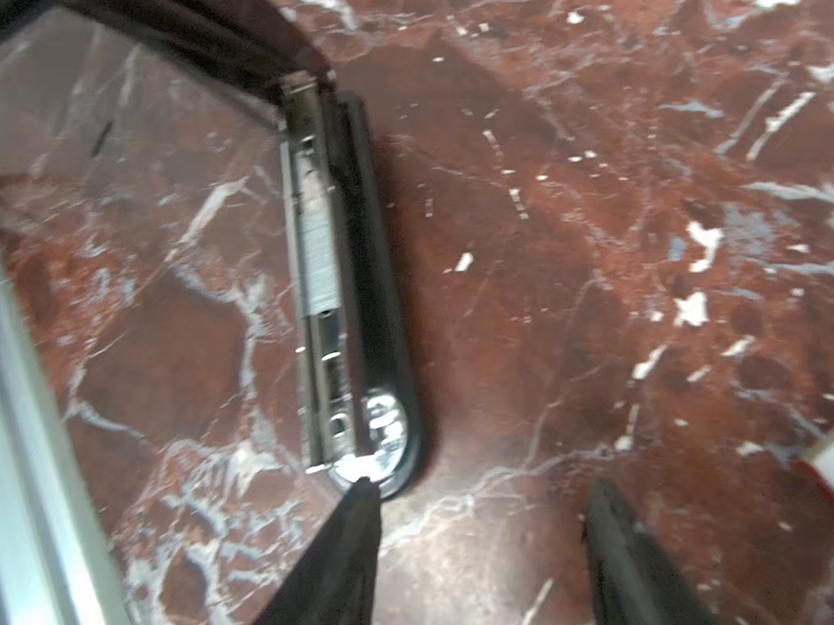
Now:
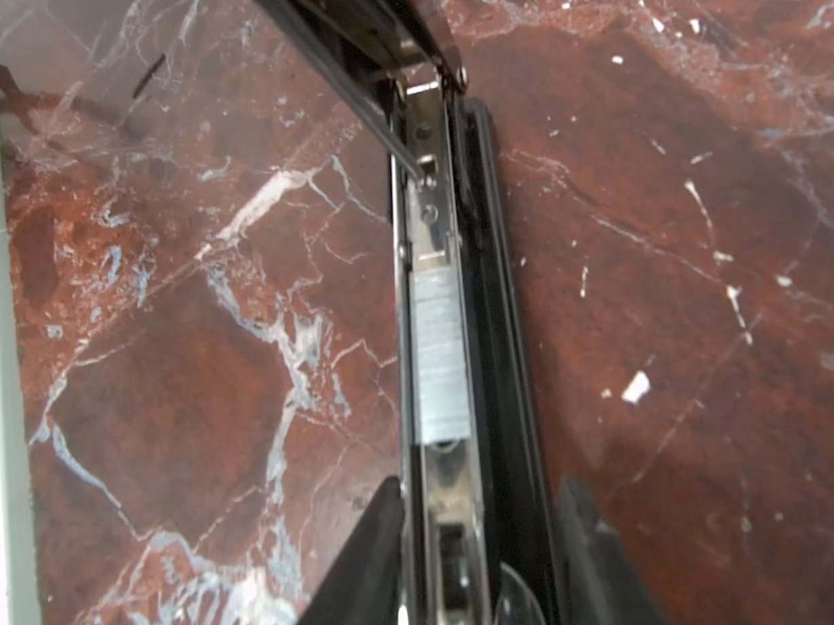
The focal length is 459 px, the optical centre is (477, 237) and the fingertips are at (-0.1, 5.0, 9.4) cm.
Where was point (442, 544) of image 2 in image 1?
[327, 371]
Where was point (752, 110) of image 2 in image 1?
[520, 76]
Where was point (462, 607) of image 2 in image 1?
[341, 402]
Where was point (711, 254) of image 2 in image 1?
[501, 172]
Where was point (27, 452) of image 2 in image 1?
[63, 426]
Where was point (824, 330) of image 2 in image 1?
[564, 200]
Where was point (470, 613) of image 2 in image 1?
[347, 405]
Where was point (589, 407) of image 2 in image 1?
[437, 281]
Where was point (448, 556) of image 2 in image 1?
[332, 377]
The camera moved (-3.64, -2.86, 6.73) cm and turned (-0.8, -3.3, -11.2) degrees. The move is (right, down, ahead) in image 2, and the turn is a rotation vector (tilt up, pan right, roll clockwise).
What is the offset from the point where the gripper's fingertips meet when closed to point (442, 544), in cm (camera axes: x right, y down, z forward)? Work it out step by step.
Match in image 1: (327, 371)
Lens distortion: small
Corrected for the turn = (327, 371) rotated by (0.8, 3.3, 11.2) degrees = (334, 333)
Shift in y = 333 - 544 = -211 px
Pixels from centre = 333 - 237 = 96 px
Depth = (focal length * move down - pixels from centre * move ahead) / shift = (459 * (-2.86) - 96 * 6.73) / (-211) = (-1312.74 - 646.08) / (-211) = -1958.82 / (-211) = 9.3 cm
Right of the camera ≈ -0.7 cm
Down from the camera ≈ 5.8 cm
Offset = (right, down, depth) - fingertips = (-0.7, 5.8, 9.3) - (-0.1, 5.0, 9.4) = (-0.6, 0.8, -0.1) cm
Between the fingers? yes
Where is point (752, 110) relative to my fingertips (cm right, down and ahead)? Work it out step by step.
Match in image 1: (520, 76)
Lens distortion: small
Corrected for the turn = (520, 76) rotated by (0.8, 3.3, 11.2) degrees = (579, 82)
Shift in x = 579 - 752 = -173 px
Pixels from centre = 579 - 477 = 102 px
Depth = (focal length * move right - pixels from centre * move ahead) / shift = (459 * (-3.64) - 102 * 6.73) / (-173) = (-1670.76 - 686.46) / (-173) = -2357.22 / (-173) = 13.6 cm
Right of the camera ≈ 8.2 cm
Down from the camera ≈ -3.5 cm
Offset = (right, down, depth) - fingertips = (8.2, -3.5, 13.6) - (-0.1, 5.0, 9.4) = (8.3, -8.5, 4.2) cm
Between the fingers? no
